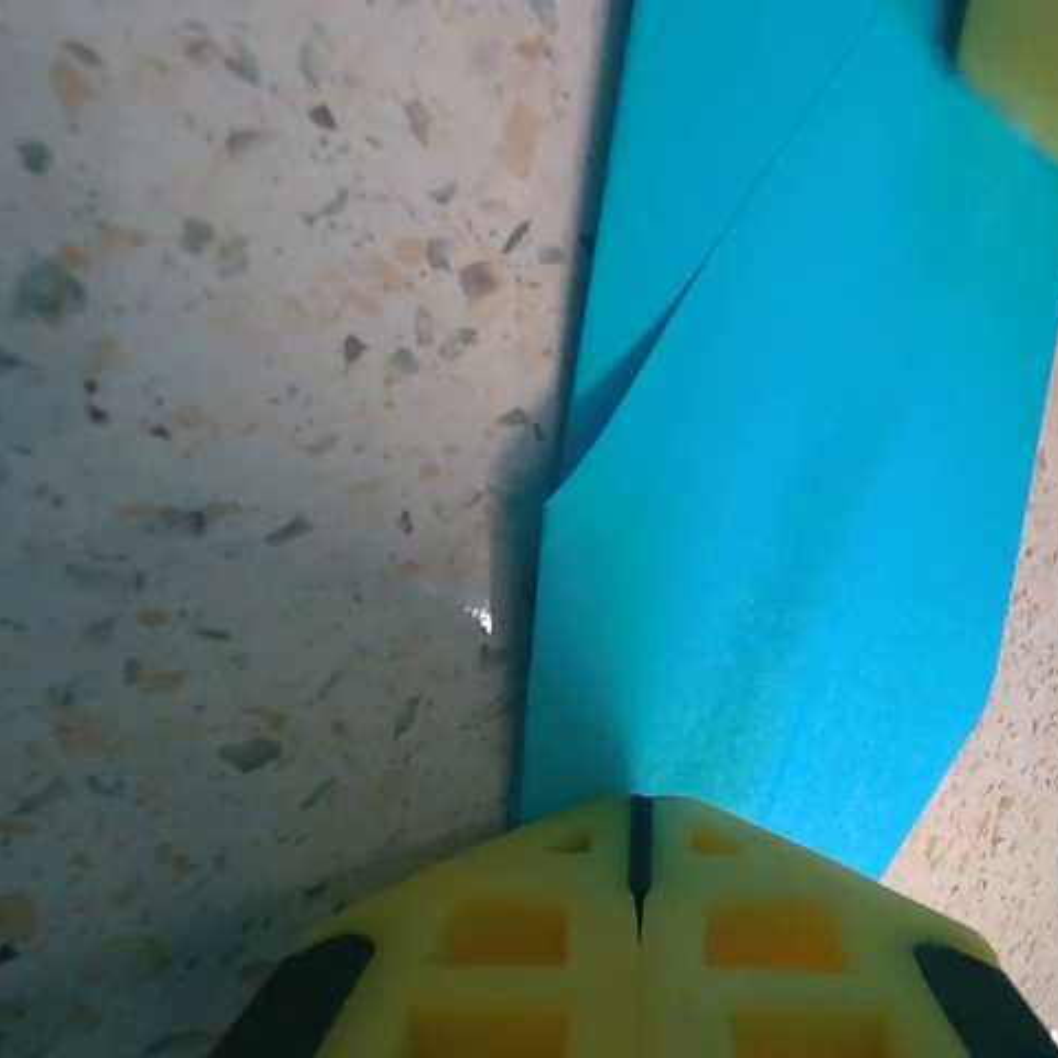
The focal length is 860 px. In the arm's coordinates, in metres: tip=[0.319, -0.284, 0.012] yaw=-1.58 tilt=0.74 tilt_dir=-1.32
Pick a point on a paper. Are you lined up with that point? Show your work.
Paper: pixel (807, 441)
Where the gripper would land if lowered straight down: (622, 828)
Gap right in the picture ≈ 0.025 m
Gap up in the picture ≈ 0.041 m
Picture right, in the arm's axes = (cos(yaw), sin(yaw)) = (cos(-1.58), sin(-1.58)) = (-0.009, -1.000)
Picture up, in the arm's axes = (-sin(yaw), cos(yaw)) = (1.000, -0.009)
Move = gap right × picture right + gap up × picture up = 0.025 × (-0.009, -1.000) + 0.041 × (1.000, -0.009) = (0.041, -0.025) m
Goal = tip + move = (0.319, -0.284) + (0.041, -0.025) = (0.360, -0.309) m
Length of the move = √(0.041² + (-0.025)²) = 0.048 m
Lined up (within 0.02 m)? 0.048 ≥ 0.02, so no
